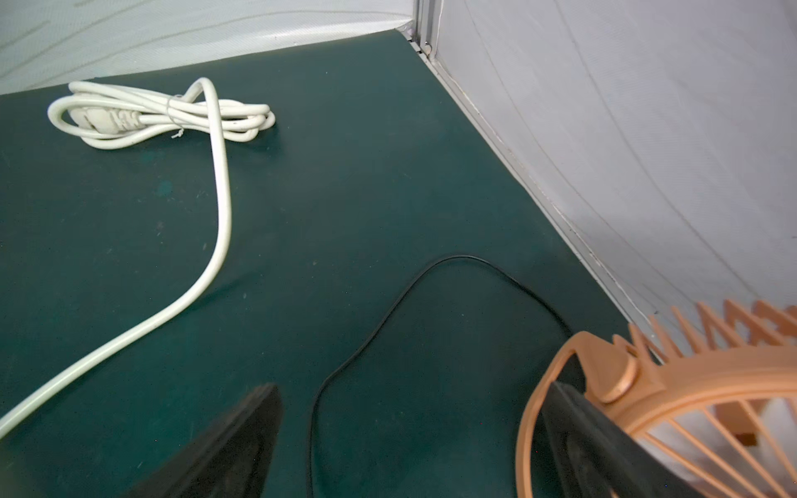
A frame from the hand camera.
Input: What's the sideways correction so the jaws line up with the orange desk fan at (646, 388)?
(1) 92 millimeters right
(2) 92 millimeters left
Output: 1
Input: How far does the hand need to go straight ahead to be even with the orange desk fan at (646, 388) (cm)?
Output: 1.1 centimeters.
